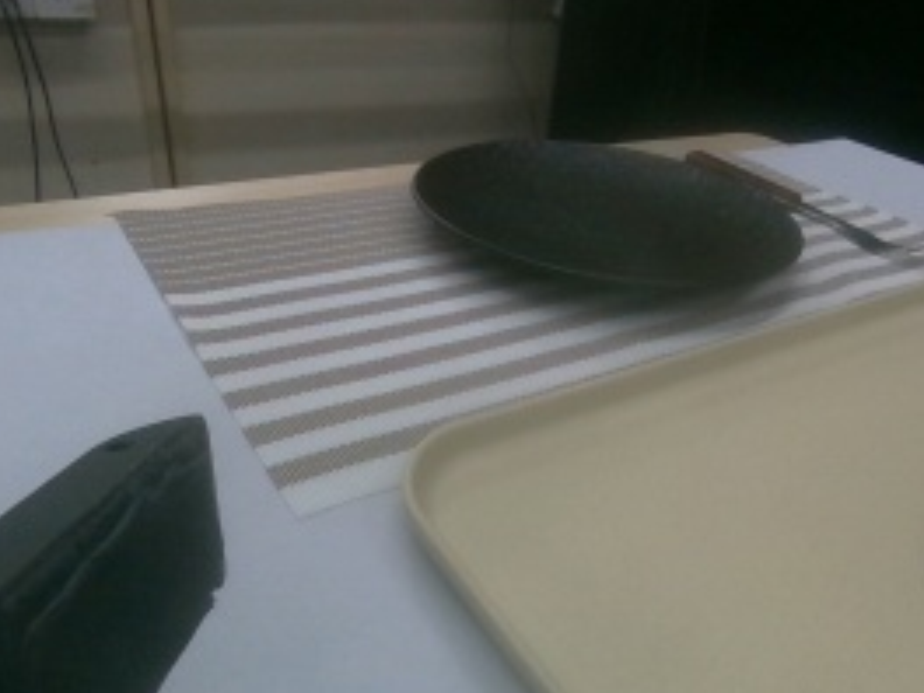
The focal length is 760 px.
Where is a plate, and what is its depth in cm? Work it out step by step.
Pixel: (603, 211)
Endpoints: (413, 189), (799, 237)
Apparent size = √((799 - 413)² + (237 - 189)²) = 389 px
Physical size ≈ 20.1 cm
Depth = focal length · physical size / apparent size = 760 · 20.1 / 389 = 39.3 cm
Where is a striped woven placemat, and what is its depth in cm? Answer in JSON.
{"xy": [369, 334], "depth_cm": 31.0}
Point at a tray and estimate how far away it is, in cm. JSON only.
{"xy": [673, 519], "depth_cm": 23.1}
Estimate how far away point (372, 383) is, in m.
0.281
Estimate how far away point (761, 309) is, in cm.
36.5
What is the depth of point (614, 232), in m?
0.411
